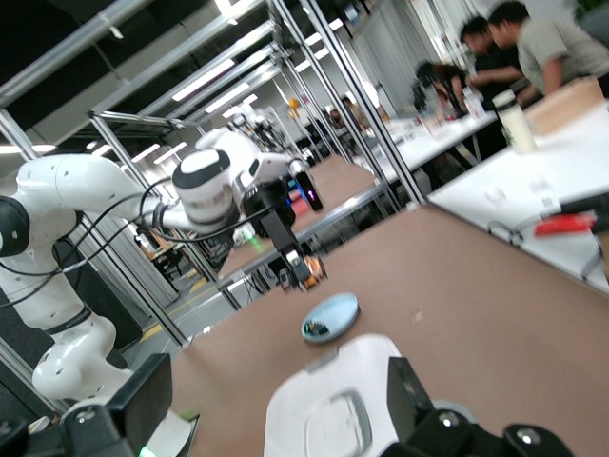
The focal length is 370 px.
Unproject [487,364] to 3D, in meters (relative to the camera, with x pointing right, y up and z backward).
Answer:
(0.310, -0.230, -0.626)

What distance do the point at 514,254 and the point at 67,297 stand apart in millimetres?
994

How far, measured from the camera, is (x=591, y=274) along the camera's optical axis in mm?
663

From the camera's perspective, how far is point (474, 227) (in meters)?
1.05

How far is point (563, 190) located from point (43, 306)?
4.105ft

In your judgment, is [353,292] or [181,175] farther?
[353,292]

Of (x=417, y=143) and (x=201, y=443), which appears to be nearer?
(x=201, y=443)

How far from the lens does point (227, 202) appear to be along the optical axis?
0.62 m

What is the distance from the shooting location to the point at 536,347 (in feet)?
1.97

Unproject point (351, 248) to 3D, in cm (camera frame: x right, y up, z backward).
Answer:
(17.4, -7.4, -143.8)

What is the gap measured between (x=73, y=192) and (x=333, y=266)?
94.0 centimetres

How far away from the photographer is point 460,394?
0.60 meters

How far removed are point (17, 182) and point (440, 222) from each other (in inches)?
43.40

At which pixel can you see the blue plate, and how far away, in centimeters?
(333, 316), 103.6 centimeters

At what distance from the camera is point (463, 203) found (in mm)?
1229

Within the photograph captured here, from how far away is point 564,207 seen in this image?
2.060ft

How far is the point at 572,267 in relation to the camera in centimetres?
70.7

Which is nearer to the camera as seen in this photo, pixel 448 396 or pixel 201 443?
pixel 448 396
